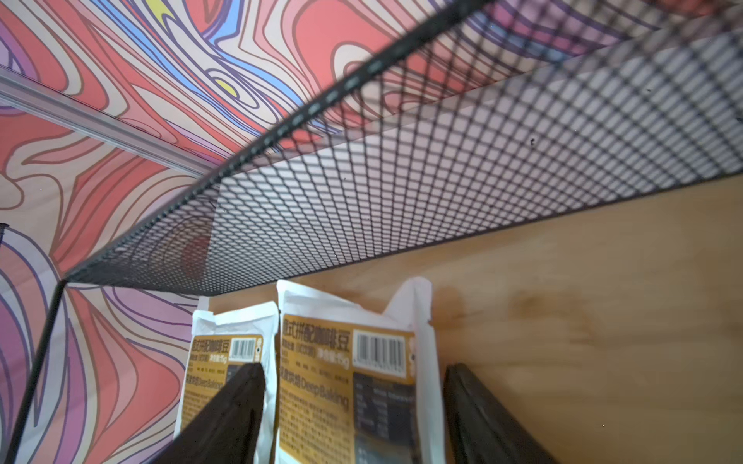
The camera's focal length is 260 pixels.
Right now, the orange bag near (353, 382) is 0.004 meters from the gripper tips.
